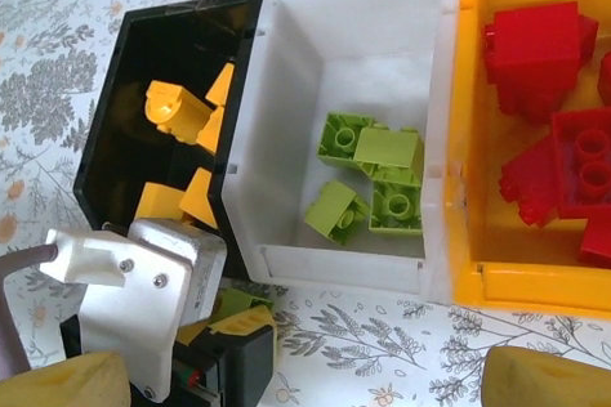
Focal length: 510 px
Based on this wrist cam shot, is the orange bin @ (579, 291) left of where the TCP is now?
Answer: Nope
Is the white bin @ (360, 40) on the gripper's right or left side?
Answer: Right
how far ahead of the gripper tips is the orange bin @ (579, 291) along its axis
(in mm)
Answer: 113 mm
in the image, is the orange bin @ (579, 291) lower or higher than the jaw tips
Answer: Higher
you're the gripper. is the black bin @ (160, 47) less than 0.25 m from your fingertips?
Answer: Nope
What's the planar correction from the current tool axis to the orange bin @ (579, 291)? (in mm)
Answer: Right: 127 mm; down: 69 mm
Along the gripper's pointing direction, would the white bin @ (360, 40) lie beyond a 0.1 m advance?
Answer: Yep
